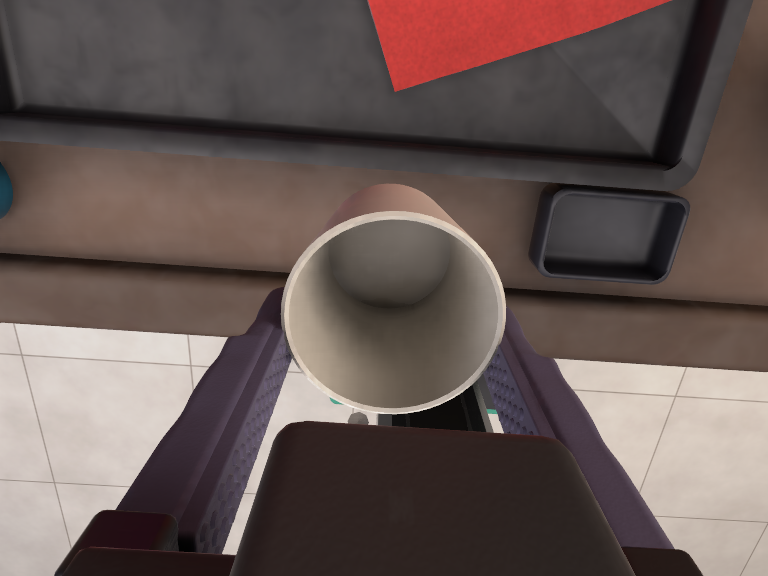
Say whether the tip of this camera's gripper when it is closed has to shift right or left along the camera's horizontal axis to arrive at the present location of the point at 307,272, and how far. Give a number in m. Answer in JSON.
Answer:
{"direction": "left", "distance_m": 0.027}

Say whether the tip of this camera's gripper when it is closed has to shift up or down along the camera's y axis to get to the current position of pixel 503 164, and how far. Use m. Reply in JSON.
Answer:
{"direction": "up", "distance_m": 0.084}

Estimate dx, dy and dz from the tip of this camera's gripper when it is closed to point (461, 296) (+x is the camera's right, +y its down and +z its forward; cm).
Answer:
(2.6, -0.7, 0.3)

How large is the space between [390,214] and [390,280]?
7.7cm

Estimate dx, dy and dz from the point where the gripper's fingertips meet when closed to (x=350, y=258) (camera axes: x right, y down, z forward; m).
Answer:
(-0.016, -0.022, 0.025)

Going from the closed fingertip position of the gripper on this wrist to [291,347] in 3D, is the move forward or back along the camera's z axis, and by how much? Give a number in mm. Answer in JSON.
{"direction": "back", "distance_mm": 32}

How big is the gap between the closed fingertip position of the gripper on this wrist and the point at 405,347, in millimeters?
15

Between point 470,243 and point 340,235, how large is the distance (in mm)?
77

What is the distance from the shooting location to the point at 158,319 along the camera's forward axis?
336mm

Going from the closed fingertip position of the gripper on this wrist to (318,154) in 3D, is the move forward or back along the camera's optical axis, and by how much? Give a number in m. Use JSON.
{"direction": "forward", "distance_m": 0.109}

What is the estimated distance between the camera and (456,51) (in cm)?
27.5

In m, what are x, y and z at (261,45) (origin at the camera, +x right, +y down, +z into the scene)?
(-0.073, -0.144, 0.280)

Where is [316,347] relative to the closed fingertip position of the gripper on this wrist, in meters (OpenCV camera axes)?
(-0.024, 0.009, -0.017)

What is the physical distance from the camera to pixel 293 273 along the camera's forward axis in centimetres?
12.8

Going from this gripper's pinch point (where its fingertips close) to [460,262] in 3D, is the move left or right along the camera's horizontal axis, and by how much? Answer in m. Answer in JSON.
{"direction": "right", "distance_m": 0.027}

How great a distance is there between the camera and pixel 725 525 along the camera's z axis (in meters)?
1.511

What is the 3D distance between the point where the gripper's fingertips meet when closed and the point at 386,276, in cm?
3.1

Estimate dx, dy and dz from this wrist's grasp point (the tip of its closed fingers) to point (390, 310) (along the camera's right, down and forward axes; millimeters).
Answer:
(1, 0, 32)

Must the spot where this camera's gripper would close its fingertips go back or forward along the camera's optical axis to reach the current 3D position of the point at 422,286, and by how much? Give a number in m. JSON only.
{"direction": "forward", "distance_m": 0.030}

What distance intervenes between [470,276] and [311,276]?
5.5 centimetres
